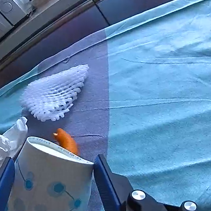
- Along the viewing direction, how far away is the crumpled white tissue at (3, 147)? Reply in plain English.
- In camera coordinates, the crumpled white tissue at (3, 147) has a depth of 21.9 cm.
- Who is nearer to the camera, the orange stick-shaped scrap at (66, 141) or pixel (96, 40)? Reply in plain English.
- From the camera's viewpoint, the closer of the orange stick-shaped scrap at (66, 141) and pixel (96, 40) is the orange stick-shaped scrap at (66, 141).
- Tell me how far into the scene pixel (205, 166) sits, measured from the camera. Reply in plain English.
- The estimated depth of pixel (205, 166) from the camera is 11.8 cm.
- For this image, determine the depth of pixel (72, 187). Reply in plain English.
- In camera coordinates, pixel (72, 187) has a depth of 10.3 cm.
- Give the depth of pixel (7, 103) relative to the camera. Reply in plain English.
- Relative to the camera, pixel (7, 103) sits at a depth of 37.0 cm.
- Need to know if pixel (47, 117) is further from the camera than pixel (84, 63).
- no
